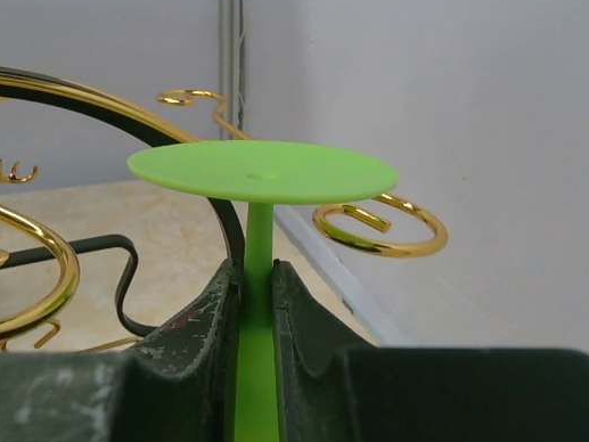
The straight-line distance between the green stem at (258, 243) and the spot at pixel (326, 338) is 0.046 m.
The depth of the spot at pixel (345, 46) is 0.502 m.
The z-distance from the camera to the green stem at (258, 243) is 0.124 m.
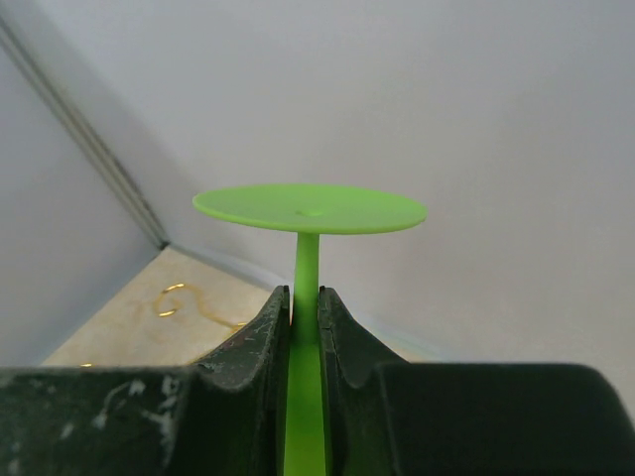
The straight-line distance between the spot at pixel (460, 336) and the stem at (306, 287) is 0.474 m.
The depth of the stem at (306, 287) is 0.124 m.
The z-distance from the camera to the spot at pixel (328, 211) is 0.125 m.
